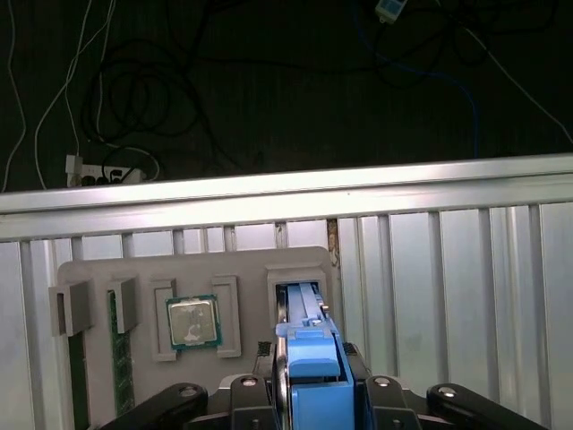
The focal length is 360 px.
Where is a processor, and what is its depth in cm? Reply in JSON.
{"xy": [192, 323], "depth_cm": 25.5}
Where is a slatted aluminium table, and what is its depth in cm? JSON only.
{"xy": [448, 287], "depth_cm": 27.7}
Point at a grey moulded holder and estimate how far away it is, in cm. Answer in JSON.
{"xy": [207, 263], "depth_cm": 26.7}
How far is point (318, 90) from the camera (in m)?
1.097
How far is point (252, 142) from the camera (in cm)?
109.9
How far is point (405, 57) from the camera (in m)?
1.098
